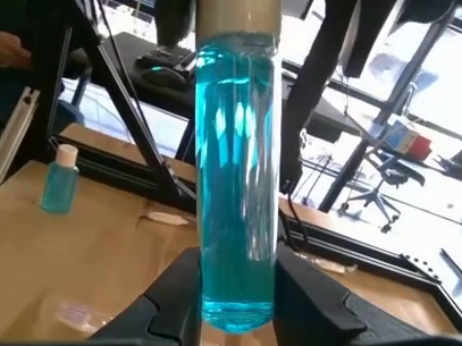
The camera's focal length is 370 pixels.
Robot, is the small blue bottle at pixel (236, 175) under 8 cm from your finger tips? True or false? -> true
